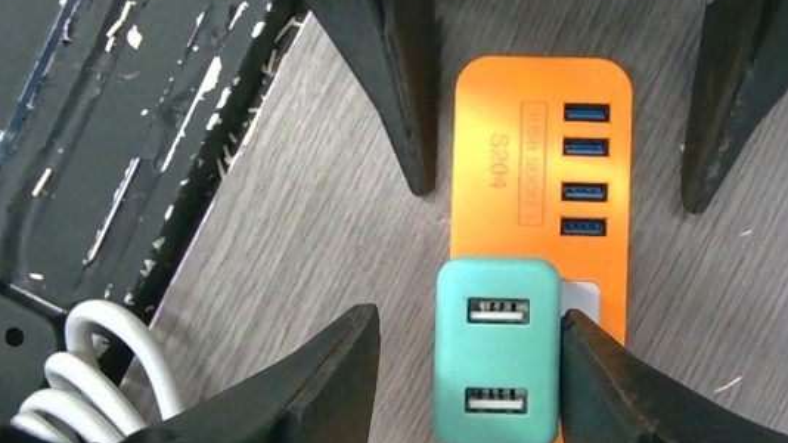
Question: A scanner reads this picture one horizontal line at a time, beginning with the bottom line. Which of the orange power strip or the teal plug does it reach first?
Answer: The teal plug

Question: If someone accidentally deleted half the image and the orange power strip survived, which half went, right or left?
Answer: Left

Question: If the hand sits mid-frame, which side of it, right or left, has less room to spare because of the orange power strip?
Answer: Right

